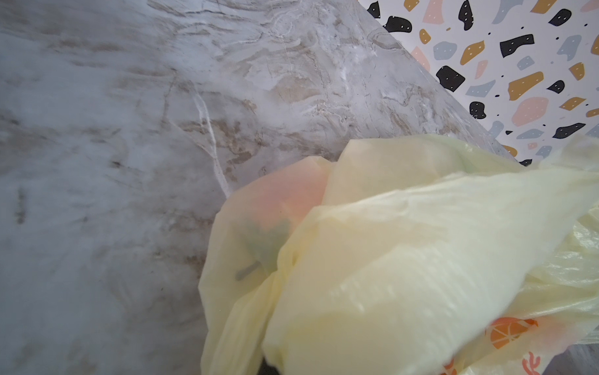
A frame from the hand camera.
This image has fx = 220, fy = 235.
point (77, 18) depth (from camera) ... 14.4 cm.
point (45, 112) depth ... 11.9 cm.
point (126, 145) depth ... 13.2 cm.
